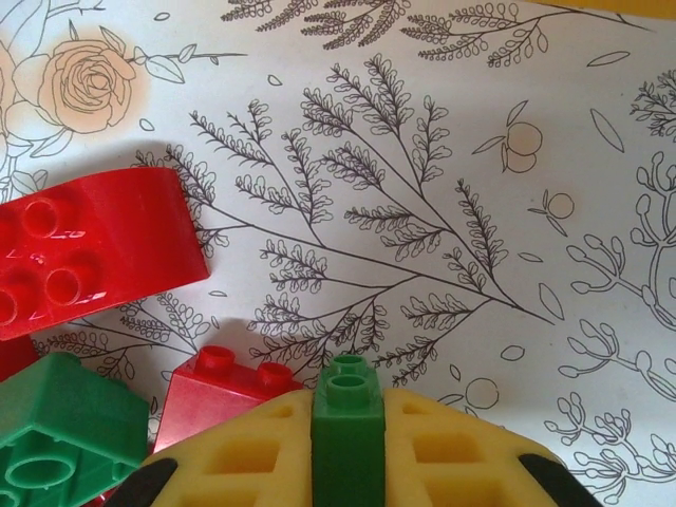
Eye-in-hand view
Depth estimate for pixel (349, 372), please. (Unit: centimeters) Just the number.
10

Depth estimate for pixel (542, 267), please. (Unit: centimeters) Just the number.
11

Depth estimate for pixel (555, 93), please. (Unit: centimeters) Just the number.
11

